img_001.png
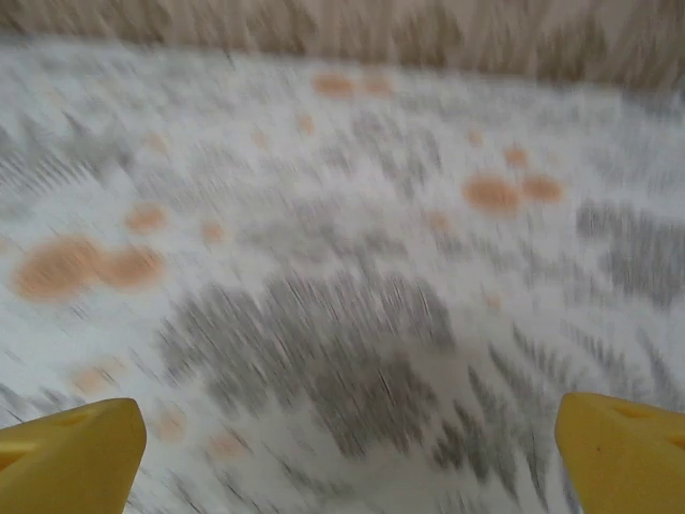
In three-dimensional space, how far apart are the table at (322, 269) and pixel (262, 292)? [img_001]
3.8 centimetres
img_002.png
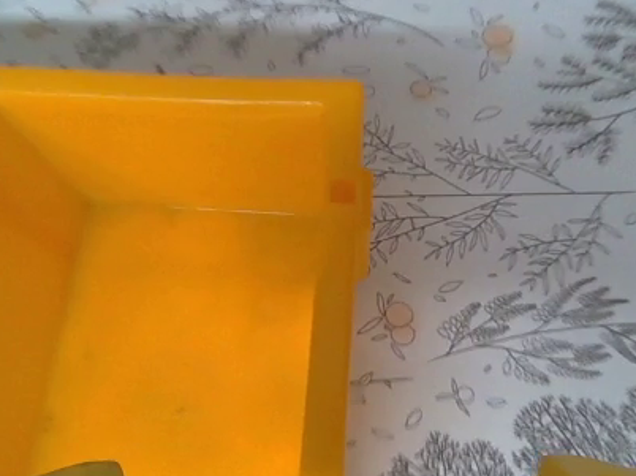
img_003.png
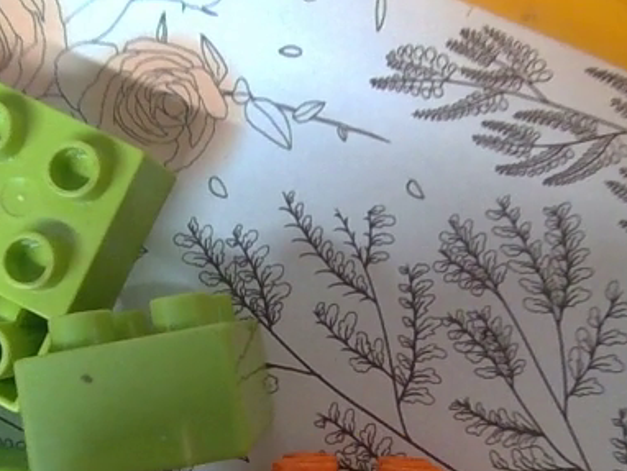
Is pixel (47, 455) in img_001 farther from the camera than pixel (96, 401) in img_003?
no
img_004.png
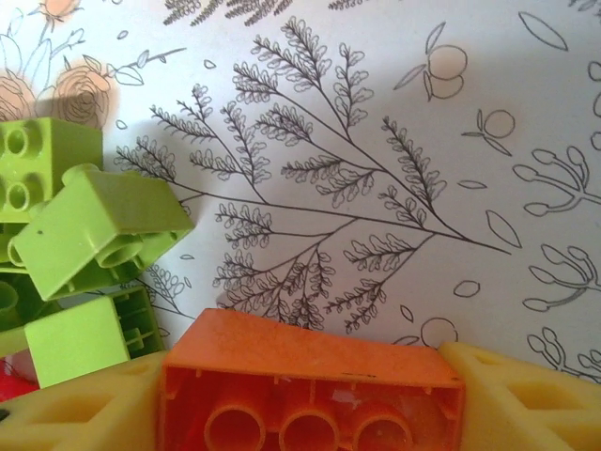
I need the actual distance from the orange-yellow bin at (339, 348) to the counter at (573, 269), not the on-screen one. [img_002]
12.3 centimetres
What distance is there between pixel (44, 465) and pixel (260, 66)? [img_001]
39.5 centimetres
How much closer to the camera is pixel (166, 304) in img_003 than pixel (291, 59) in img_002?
17.4 centimetres
